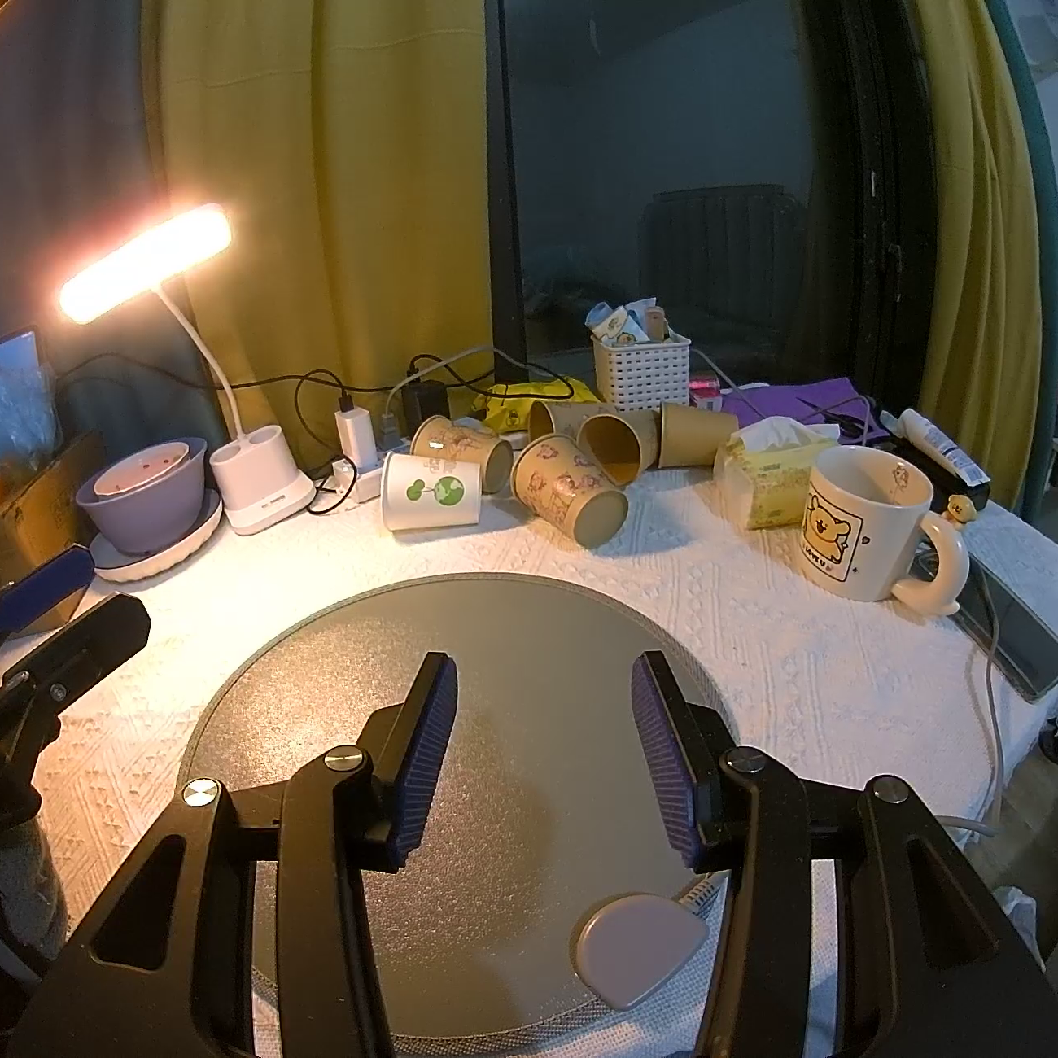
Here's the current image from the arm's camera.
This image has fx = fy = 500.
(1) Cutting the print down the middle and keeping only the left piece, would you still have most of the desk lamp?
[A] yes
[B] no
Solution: [A] yes
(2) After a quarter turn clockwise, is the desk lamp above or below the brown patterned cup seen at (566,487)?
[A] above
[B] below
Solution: [A] above
